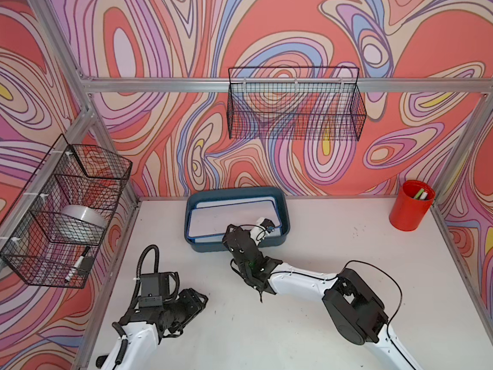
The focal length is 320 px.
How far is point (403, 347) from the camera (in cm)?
64.4
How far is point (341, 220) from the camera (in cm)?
119.5
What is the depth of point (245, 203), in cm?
115.9
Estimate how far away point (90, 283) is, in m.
0.984
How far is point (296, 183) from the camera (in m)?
1.231
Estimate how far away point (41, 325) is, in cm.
77.3
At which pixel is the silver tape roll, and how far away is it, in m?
(90, 222), 0.710 m
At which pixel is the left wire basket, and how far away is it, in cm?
(55, 226), 71.6 cm
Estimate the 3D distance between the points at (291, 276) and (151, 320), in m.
0.301
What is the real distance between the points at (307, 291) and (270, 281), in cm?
11.5
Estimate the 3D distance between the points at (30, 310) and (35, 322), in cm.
3.5
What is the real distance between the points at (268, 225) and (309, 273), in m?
0.250
